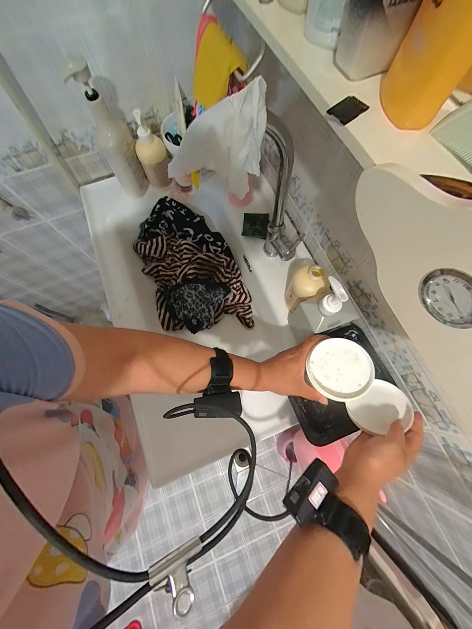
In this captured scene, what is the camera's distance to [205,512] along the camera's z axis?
476mm

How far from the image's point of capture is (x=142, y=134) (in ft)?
1.736

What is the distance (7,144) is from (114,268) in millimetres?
355

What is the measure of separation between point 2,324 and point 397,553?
1.123m

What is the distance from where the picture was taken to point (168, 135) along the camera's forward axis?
55.3 centimetres

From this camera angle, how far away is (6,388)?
17.9 centimetres

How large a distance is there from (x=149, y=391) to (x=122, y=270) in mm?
453

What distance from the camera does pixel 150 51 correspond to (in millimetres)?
438

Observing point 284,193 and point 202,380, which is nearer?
point 202,380

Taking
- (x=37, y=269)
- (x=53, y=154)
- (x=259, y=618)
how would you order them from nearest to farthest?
(x=259, y=618), (x=53, y=154), (x=37, y=269)

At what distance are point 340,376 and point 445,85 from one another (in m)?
0.320

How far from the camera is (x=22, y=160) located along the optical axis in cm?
58.4

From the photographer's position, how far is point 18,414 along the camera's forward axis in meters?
0.201

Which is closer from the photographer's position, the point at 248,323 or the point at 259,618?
the point at 259,618

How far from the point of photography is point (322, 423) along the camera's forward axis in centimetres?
44.7

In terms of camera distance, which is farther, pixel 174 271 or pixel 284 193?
pixel 174 271

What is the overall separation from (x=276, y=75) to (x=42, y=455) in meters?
0.658

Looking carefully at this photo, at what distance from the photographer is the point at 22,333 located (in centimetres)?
19.4

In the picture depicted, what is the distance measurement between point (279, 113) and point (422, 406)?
621mm

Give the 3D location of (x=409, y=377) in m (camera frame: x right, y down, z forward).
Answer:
(0.298, 0.108, 0.386)

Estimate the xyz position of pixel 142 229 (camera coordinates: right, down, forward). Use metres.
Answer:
(-0.289, -0.262, 0.696)

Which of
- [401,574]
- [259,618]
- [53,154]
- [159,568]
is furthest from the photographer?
[401,574]

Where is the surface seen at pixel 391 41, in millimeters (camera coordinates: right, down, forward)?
(135, -236, 194)
